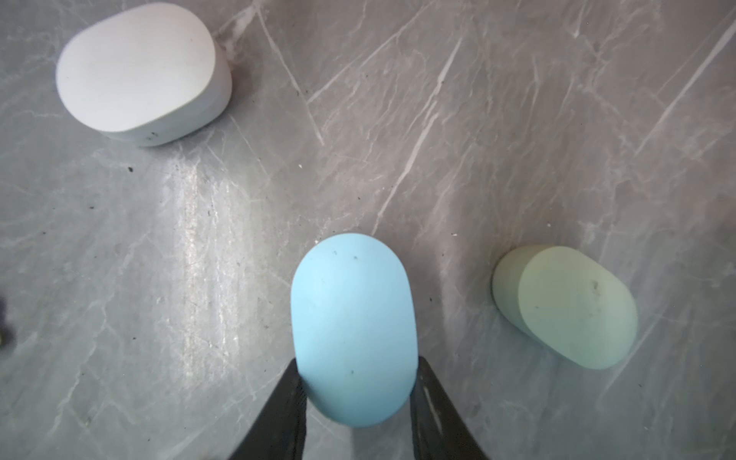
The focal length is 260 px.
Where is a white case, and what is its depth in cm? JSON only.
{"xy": [144, 80], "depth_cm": 9.8}
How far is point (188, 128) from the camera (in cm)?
11.5
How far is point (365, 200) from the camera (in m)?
0.129
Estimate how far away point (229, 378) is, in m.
0.121
